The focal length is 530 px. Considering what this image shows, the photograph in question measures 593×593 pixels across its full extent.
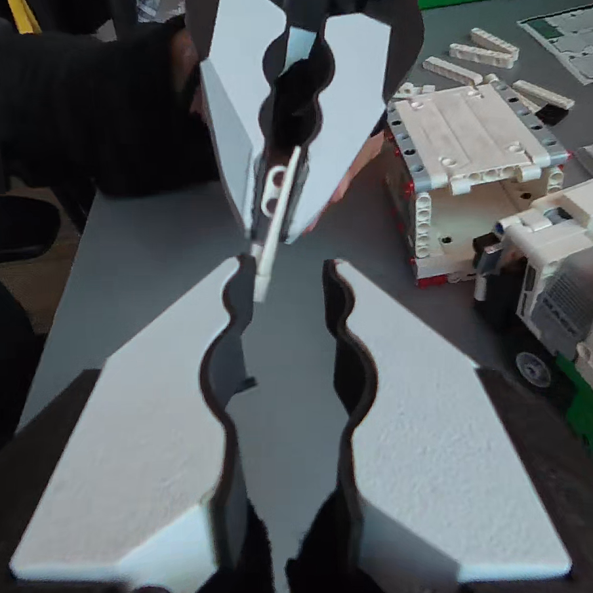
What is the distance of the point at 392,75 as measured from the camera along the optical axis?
0.631ft

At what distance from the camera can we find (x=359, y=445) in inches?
3.09

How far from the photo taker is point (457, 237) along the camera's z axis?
29.0 cm

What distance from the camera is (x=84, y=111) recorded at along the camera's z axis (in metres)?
0.335

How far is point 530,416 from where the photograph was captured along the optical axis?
0.275 ft

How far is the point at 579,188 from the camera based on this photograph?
0.689 feet

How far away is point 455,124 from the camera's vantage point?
0.283 metres

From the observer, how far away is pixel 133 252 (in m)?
0.349

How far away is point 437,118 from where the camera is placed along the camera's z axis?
11.47 inches
